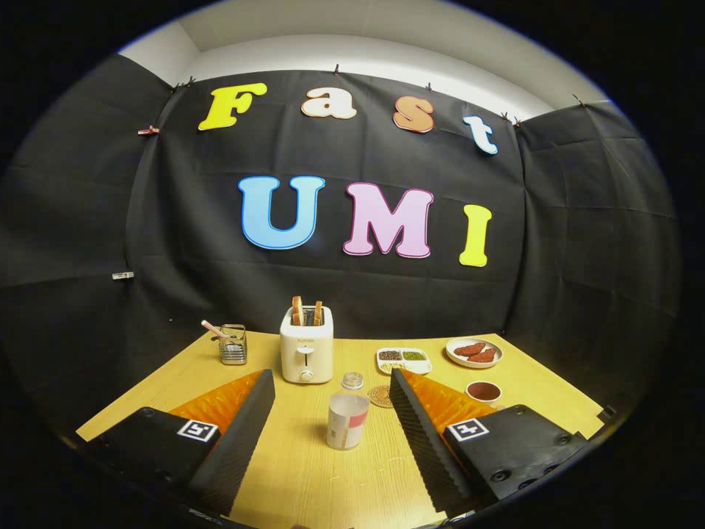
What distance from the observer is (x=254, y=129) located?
2.489 ft

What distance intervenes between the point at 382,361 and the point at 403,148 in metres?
0.916

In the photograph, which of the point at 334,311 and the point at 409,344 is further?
the point at 334,311

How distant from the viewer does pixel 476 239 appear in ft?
3.202

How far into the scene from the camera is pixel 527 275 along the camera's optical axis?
1.035 meters

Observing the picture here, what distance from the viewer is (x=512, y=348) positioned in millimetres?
702

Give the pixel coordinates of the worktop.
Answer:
(309, 481)

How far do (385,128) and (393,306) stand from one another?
0.846 metres

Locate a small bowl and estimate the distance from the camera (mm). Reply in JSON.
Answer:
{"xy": [483, 391], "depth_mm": 369}

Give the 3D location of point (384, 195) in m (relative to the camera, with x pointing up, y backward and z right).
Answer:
(0.298, -0.872, 0.123)

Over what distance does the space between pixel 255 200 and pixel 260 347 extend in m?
0.569

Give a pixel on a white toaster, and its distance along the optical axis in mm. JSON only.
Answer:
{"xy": [306, 353], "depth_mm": 455}

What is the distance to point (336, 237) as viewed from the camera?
84.4cm

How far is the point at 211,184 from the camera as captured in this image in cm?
73.8

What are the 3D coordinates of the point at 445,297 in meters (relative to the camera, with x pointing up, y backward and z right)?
(-0.157, -0.954, 0.394)

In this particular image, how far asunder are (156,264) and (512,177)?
1762 mm

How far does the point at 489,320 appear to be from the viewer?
3.416ft

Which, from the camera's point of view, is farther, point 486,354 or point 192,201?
point 192,201

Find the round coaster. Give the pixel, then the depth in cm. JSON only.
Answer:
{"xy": [380, 397], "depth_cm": 44.8}

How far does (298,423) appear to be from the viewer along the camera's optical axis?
0.342 metres

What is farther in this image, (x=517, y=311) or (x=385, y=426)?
(x=517, y=311)

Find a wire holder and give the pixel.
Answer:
[233,345]

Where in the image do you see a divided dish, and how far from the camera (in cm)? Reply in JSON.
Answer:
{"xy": [403, 358], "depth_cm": 63.2}
